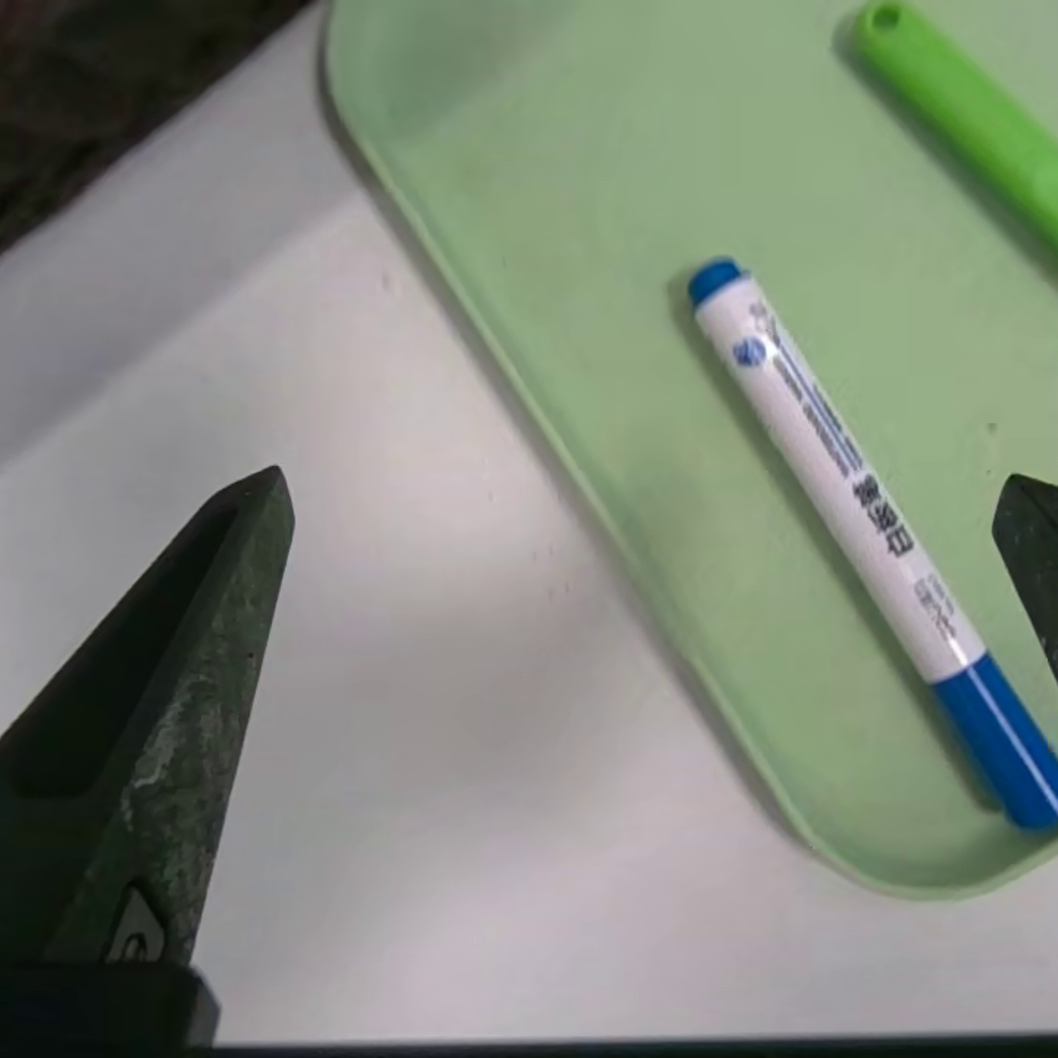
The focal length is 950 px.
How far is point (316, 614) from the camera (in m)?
0.246
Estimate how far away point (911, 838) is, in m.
0.222
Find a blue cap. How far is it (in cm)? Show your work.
Pixel: (1007, 744)
Edges: (960, 673), (1057, 824)
Size in the image = √((1057 − 960)² + (824 − 673)²) = 179 px
Physical size ≈ 3.8 cm
Depth = focal length × physical size ÷ size in the image = 950 × 3.8 ÷ 179 = 20.2 cm
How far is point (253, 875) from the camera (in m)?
0.249
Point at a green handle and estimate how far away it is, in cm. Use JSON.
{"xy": [1021, 156], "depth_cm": 20.7}
